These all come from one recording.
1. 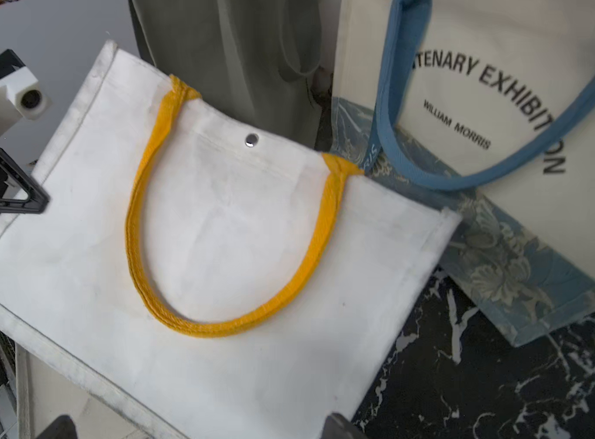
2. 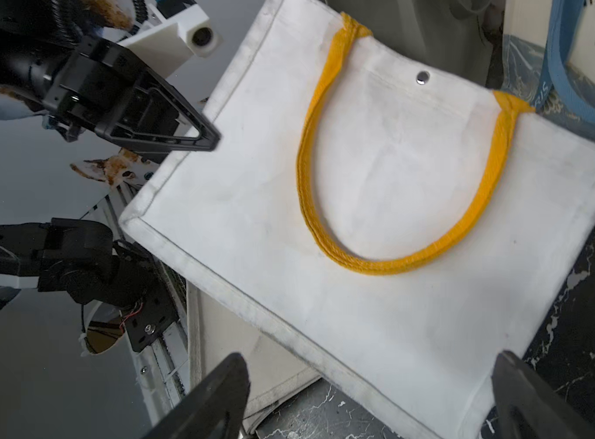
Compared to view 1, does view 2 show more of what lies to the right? no
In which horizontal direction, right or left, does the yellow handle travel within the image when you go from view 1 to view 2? right
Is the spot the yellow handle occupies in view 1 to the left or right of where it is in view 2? left
